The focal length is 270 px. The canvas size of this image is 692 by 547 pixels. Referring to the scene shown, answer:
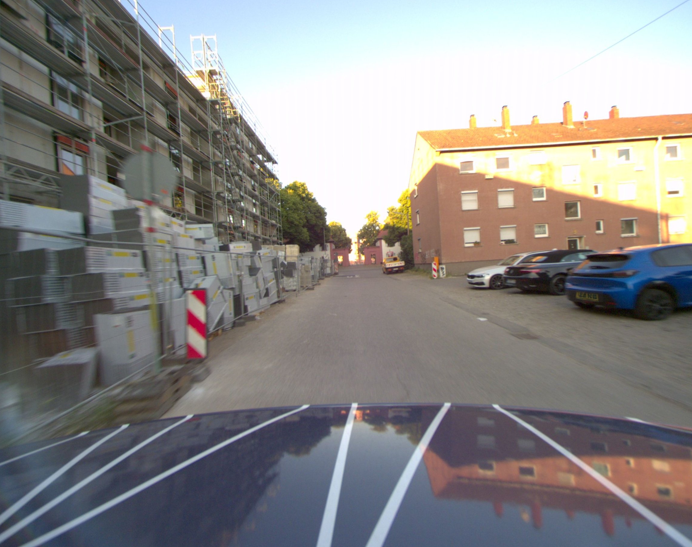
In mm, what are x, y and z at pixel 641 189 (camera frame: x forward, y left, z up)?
(19555, -22127, 6294)

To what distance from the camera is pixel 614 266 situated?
5638 millimetres

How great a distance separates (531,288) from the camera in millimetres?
8550

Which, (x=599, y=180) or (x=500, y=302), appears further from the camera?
(x=599, y=180)

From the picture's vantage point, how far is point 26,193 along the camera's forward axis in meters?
8.69

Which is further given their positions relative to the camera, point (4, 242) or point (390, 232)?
point (390, 232)

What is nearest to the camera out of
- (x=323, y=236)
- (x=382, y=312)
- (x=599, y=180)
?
(x=382, y=312)

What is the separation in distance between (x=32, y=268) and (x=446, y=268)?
20222 mm

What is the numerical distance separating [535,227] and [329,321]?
19.6 metres

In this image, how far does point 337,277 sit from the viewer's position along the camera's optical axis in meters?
30.2

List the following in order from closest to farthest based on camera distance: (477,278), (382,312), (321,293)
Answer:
1. (382,312)
2. (477,278)
3. (321,293)

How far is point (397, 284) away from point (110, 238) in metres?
15.5

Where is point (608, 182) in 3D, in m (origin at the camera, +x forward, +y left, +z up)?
(19.64, -19.64, 6.82)

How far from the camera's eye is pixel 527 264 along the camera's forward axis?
964cm

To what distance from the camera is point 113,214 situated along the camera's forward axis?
19.8 ft

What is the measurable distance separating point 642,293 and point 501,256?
53.6ft

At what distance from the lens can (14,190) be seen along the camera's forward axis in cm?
869

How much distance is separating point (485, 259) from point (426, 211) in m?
6.56

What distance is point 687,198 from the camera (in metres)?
19.5

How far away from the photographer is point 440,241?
20.3 m

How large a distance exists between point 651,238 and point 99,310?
101 feet

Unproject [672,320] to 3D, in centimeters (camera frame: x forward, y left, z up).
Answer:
(543, -672, -97)
